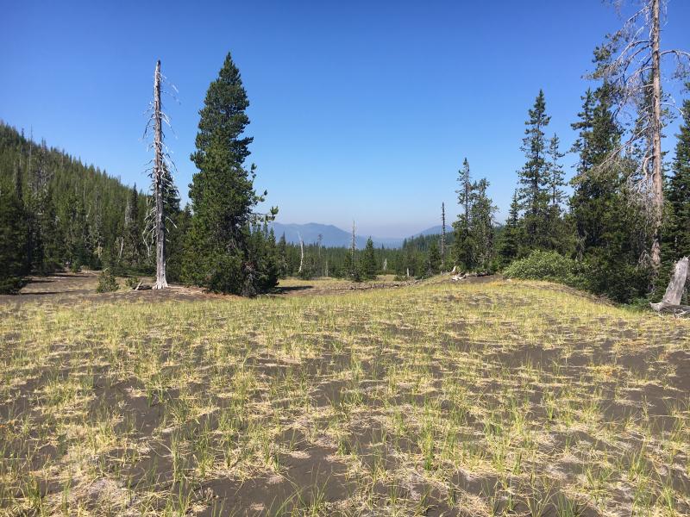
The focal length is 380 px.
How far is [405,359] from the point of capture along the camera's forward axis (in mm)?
7699

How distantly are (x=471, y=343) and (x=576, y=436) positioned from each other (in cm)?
464

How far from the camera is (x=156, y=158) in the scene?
2281cm

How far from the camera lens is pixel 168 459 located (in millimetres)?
4023

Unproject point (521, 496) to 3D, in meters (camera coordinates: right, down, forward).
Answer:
(1.60, 2.16, 3.43)

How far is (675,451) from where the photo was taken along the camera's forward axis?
4.20 metres

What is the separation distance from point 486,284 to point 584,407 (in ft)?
61.4

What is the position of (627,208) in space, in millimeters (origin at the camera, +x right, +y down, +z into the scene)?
(12155, -2134, 16250)

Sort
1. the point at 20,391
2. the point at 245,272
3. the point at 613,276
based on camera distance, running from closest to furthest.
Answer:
1. the point at 20,391
2. the point at 613,276
3. the point at 245,272

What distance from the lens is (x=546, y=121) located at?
43.0m

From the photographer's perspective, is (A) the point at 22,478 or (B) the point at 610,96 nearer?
(A) the point at 22,478

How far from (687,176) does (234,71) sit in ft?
124

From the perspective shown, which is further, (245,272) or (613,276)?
(245,272)

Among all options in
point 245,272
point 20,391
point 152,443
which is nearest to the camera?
point 152,443

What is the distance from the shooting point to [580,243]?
35000mm

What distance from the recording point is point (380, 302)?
15.7 metres

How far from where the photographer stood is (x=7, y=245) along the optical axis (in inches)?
979

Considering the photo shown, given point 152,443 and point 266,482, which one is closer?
point 266,482

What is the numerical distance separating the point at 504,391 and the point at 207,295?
17.2 meters

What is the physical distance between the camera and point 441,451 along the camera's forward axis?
417 centimetres

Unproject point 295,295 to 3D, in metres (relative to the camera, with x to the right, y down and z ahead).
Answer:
(-3.44, 2.54, 26.17)

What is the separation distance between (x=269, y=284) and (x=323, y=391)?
22673 millimetres

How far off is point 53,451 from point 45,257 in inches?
2281
